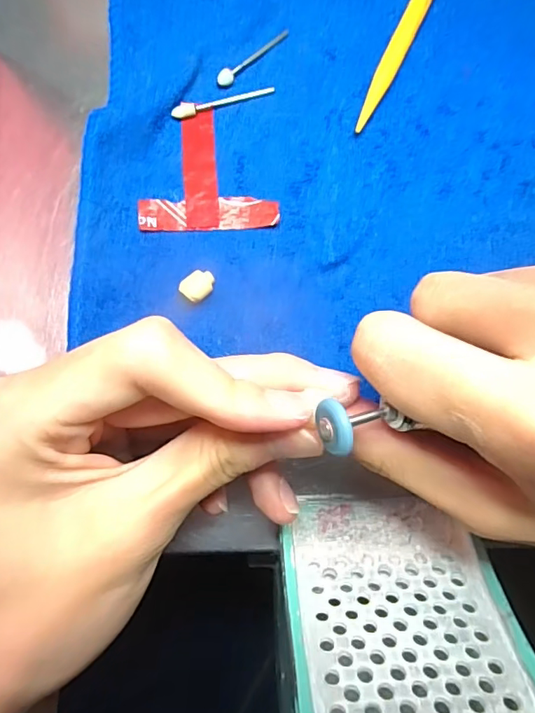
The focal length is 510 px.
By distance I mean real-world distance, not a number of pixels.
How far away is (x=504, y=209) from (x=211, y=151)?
0.131 meters

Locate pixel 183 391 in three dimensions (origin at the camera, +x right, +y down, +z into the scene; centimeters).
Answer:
(-2.0, 0.8, 12.2)

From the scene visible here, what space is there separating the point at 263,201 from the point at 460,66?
4.56 inches

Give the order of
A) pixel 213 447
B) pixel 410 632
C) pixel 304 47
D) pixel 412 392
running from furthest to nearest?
pixel 304 47
pixel 410 632
pixel 213 447
pixel 412 392

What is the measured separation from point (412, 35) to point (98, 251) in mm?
173

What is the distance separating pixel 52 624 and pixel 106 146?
17.7 centimetres

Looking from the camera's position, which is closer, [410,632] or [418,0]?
[410,632]

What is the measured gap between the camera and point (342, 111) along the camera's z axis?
0.227m

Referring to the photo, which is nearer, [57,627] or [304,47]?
[57,627]

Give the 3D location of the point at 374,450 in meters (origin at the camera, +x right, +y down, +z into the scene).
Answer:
(0.030, 0.026, 0.142)

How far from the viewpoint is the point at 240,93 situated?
0.226 metres

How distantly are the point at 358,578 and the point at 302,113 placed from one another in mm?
195

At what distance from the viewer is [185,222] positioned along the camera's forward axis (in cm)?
21.4

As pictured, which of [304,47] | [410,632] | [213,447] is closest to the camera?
[213,447]

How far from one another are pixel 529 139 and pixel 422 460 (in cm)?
17.2

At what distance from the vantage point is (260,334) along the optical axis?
0.210 metres

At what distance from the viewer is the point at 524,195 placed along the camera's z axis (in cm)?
22.5

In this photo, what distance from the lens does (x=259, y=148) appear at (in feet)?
0.732

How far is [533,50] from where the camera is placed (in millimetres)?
240

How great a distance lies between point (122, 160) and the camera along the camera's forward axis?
216 millimetres

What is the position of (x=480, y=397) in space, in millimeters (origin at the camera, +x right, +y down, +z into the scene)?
(46, 9, 110)

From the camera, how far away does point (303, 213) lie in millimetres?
219

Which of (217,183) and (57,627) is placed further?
(217,183)
